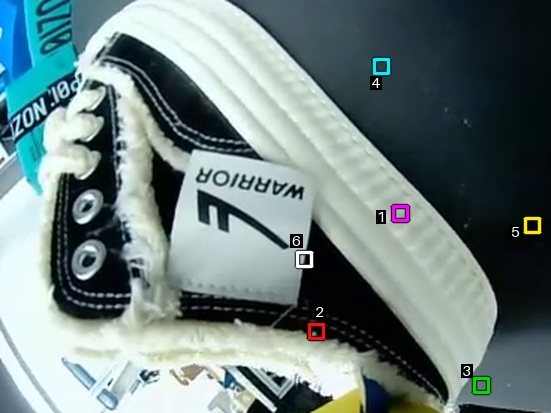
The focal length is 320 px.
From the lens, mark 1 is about 3.3 inches away.
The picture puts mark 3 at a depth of 4.5 inches.
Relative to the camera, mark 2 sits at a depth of 2.9 inches.
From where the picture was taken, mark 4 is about 3.2 inches away.
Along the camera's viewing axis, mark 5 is 2.6 inches out.
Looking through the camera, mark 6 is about 3.2 inches away.
